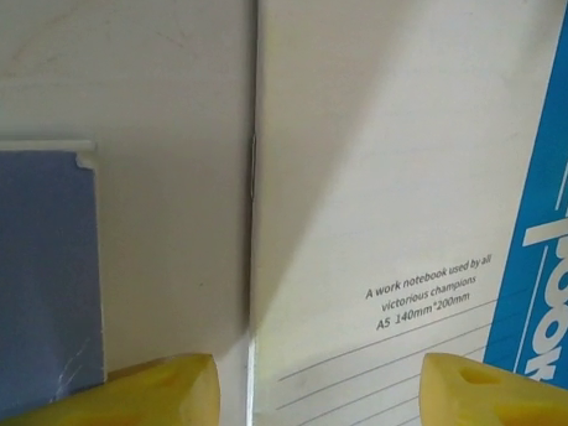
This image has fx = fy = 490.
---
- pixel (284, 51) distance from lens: 7.8 cm.
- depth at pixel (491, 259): 12.6 cm.
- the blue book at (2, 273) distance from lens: 7.0 cm.
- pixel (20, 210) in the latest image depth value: 6.8 cm.
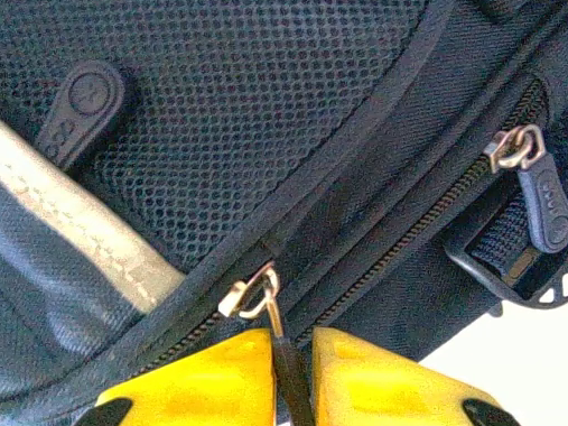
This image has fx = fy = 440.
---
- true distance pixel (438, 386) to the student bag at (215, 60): 7.9 cm.
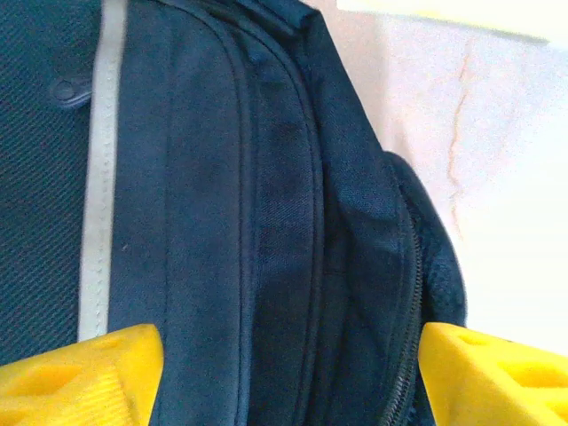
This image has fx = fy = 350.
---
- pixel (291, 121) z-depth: 15.0 cm.
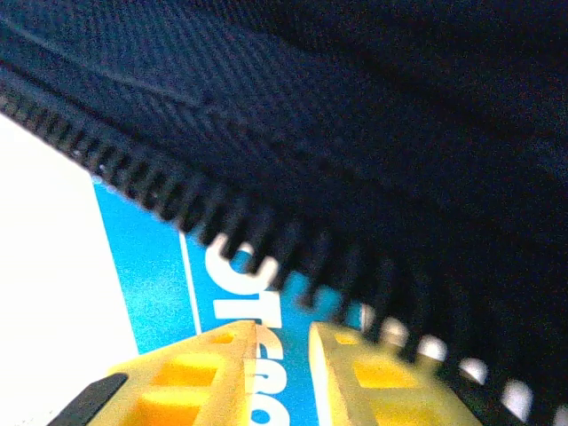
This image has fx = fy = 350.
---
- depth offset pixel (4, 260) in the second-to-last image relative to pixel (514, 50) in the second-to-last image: -12.2 cm.
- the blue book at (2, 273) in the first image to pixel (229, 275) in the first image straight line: 3.6 cm.
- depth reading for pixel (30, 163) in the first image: 6.7 cm.
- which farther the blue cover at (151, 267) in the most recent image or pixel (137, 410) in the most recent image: The blue cover at (151, 267) in the most recent image.
